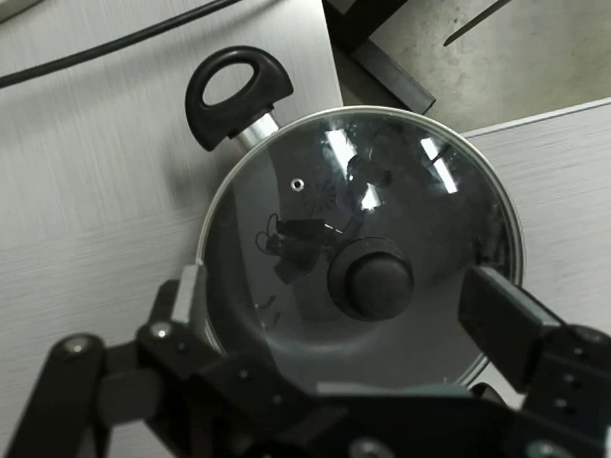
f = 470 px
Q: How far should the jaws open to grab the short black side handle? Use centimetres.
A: 8.1 centimetres.
